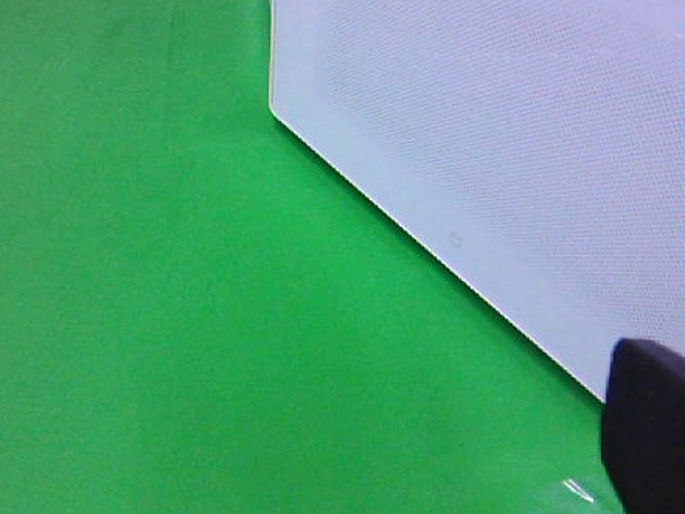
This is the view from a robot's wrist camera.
**Which one is less deep in the scene, point <69, 42> or point <84, 208>?**
point <84, 208>

**If I'm looking through this camera, how far away is point <372, 323>, in m? Number only.**
0.453

**From the camera, how far is point <312, 420>, in m? Number only.**
0.414

**Is point <104, 418> or point <286, 227> the nearer one?**
point <104, 418>

**For this image, determine the depth of point <291, 441>. Use m. Number only.**
0.406

